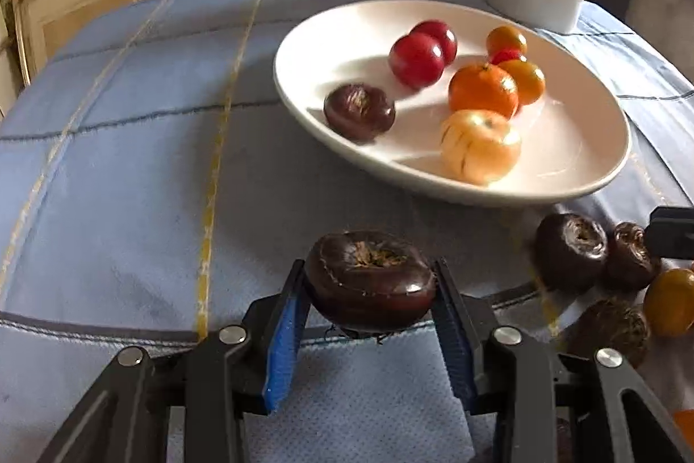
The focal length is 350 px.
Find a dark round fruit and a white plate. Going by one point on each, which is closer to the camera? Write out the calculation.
Dark round fruit: pixel (375, 285), depth: about 9.6 cm
White plate: pixel (573, 131), depth: about 22.8 cm
Depths: 9.6 < 22.8
Answer: dark round fruit
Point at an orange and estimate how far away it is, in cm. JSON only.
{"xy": [479, 85], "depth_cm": 19.5}
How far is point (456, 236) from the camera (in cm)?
17.2
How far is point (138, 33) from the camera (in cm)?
33.8
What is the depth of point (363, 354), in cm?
13.1
